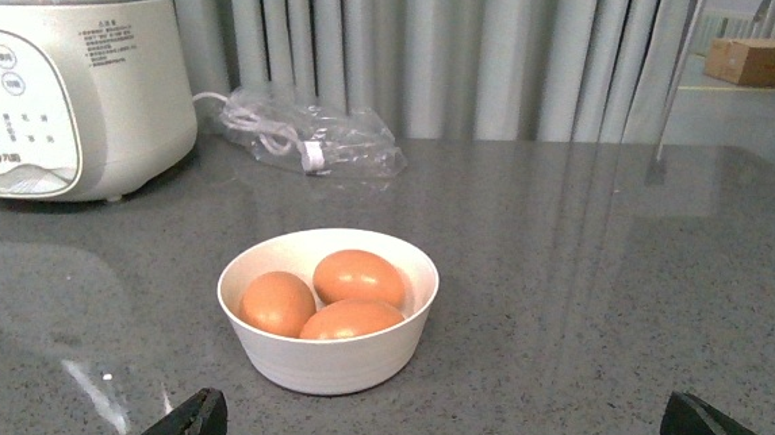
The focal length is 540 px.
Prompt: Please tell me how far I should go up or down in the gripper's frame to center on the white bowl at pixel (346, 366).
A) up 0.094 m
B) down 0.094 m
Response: B)

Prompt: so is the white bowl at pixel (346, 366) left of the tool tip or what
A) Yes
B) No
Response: A)

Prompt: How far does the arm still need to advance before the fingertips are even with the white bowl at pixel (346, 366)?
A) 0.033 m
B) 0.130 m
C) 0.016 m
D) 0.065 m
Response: B)

